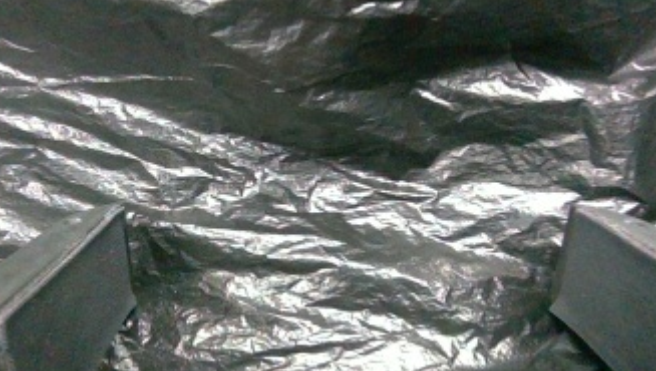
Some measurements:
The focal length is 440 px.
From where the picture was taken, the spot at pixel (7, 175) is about 99 millimeters away.
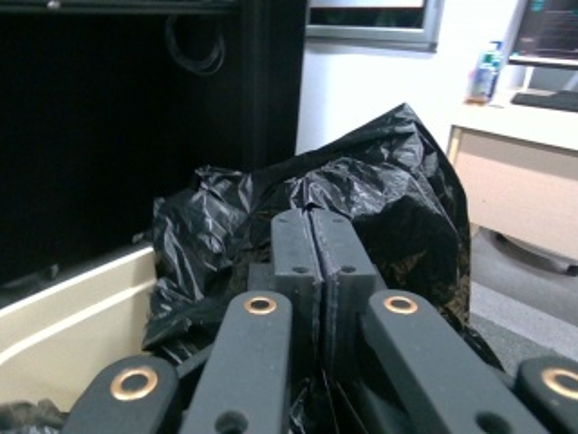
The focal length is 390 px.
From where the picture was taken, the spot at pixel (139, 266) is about 231 millimeters away.
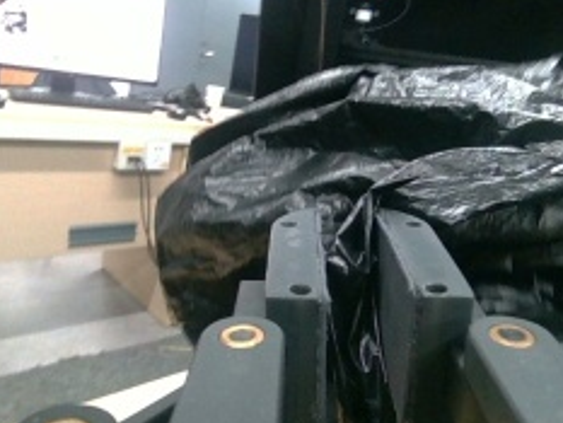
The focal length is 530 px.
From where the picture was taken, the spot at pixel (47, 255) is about 1544 millimeters away.
